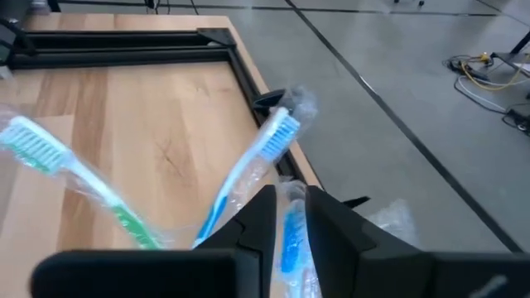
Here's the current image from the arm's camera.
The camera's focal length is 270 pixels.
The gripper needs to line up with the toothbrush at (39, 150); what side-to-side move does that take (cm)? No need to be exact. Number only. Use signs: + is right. -12
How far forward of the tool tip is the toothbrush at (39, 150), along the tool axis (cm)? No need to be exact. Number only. 3
